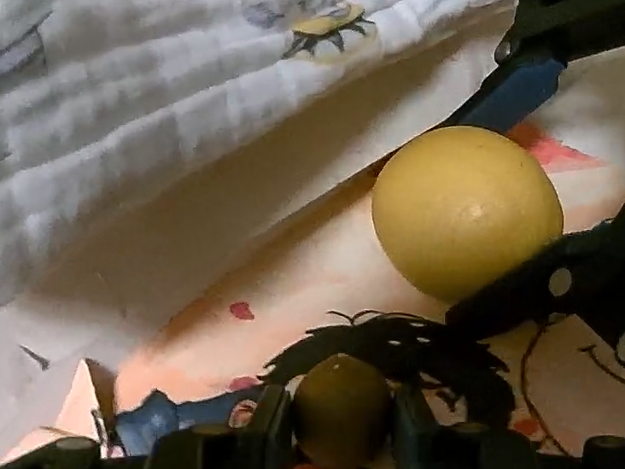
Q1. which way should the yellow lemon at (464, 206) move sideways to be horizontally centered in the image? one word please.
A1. left

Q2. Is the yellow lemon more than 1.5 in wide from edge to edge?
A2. Yes

